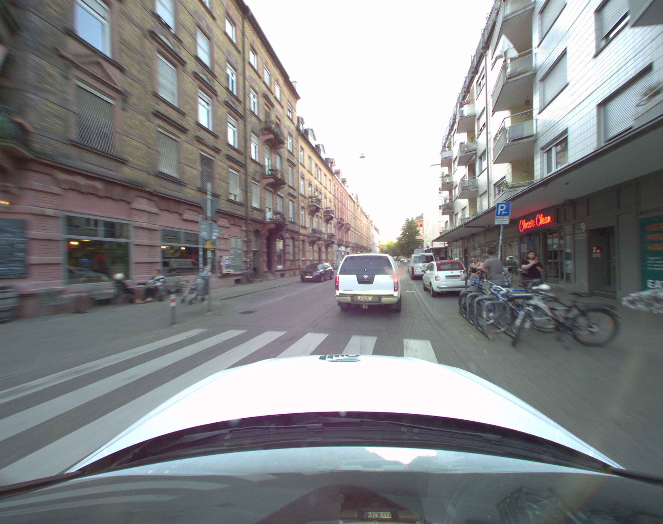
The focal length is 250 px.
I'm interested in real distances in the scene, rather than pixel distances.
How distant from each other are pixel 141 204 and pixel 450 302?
40.9ft

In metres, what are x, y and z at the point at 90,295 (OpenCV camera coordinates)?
(-8.04, 1.12, 8.13)

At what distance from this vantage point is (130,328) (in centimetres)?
604

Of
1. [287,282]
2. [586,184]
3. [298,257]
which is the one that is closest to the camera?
[586,184]

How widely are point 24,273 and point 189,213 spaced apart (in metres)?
6.36

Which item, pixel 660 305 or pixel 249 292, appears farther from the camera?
pixel 249 292

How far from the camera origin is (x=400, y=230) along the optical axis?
67.2 metres

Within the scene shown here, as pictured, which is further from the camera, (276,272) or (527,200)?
(276,272)

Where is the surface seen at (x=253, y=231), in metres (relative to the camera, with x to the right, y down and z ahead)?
(-5.89, -2.02, 17.72)

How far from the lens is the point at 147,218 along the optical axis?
10190mm

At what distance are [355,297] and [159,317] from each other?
568 centimetres

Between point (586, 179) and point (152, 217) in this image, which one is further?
point (152, 217)

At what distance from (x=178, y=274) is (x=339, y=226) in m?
32.8

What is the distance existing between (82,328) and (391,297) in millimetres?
7579

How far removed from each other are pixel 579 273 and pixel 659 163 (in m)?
4.23

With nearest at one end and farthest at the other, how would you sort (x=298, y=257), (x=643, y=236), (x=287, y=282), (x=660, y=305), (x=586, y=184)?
(x=660, y=305) → (x=643, y=236) → (x=586, y=184) → (x=287, y=282) → (x=298, y=257)

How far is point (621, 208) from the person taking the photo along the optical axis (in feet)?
23.2

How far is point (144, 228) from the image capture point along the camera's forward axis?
33.1ft

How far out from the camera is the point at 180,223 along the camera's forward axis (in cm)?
1198

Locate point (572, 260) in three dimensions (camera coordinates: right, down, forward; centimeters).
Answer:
(867, -1, 912)

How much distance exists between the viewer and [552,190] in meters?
8.21

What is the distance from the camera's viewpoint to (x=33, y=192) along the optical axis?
7.02m

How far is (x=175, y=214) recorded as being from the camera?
11719 mm
